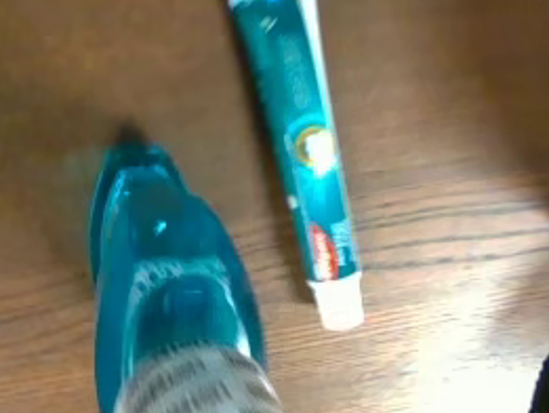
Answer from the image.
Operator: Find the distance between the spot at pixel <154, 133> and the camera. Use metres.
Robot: Maybe 0.270 m.
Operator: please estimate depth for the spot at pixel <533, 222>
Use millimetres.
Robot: It's 326 mm away.
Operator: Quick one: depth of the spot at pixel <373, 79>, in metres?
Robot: Approximately 0.291 m.
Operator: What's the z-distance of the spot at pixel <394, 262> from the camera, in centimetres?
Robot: Roughly 31.1 cm from the viewpoint.
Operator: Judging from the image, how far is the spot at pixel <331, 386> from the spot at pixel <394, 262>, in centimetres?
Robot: Around 6.2 cm, point to point.
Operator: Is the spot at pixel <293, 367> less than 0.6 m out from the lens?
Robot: Yes.
